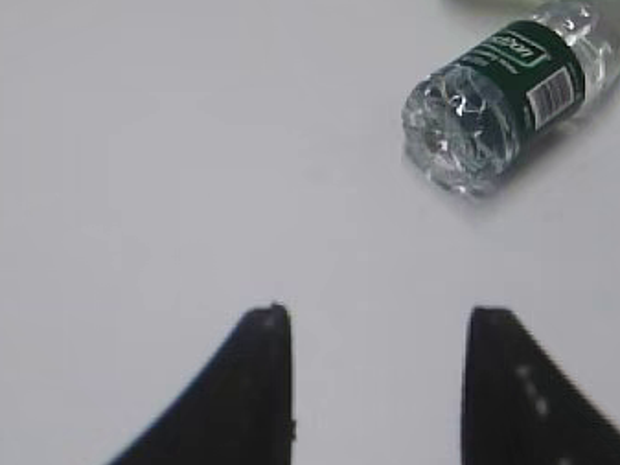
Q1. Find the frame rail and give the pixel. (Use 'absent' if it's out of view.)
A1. absent

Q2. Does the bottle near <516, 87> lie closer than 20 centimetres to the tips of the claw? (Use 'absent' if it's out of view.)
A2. no

